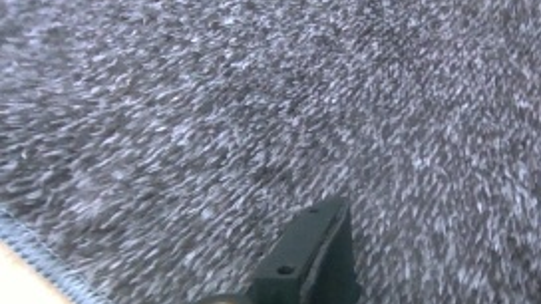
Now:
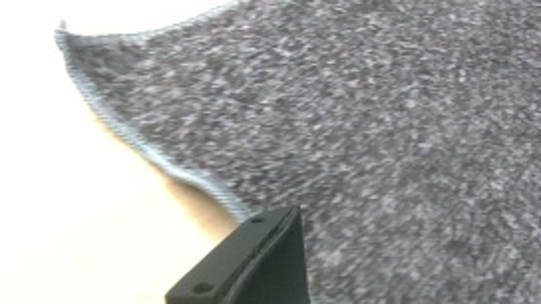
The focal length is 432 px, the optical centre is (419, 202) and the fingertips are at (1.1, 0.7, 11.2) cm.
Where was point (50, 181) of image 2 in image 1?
out of view
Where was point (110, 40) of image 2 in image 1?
out of view
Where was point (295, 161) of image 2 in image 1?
[56, 101]
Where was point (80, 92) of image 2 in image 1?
out of view
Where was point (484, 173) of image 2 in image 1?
[314, 87]
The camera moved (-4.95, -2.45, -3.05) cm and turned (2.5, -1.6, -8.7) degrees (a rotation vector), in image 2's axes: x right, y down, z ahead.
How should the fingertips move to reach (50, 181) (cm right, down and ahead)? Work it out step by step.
Same point in image 1: out of view, so can't triangulate
Depth ~ 14.4 cm
Right of the camera ~ -12.5 cm
Down from the camera ~ -0.7 cm
Offset = (right, down, depth) - fingertips = (-12.5, -0.7, 14.4) - (1.1, 0.7, 11.2) = (-13.6, -1.4, 3.2) cm
If I closed now, would that point be between the fingertips? no
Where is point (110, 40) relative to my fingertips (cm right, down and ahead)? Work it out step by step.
Same point in image 1: out of view, so can't triangulate
Depth ~ 17.1 cm
Right of the camera ~ -12.4 cm
Down from the camera ~ -6.5 cm
Offset = (right, down, depth) - fingertips = (-12.4, -6.5, 17.1) - (1.1, 0.7, 11.2) = (-13.5, -7.2, 5.9) cm
If I closed now, would that point be between the fingertips? no
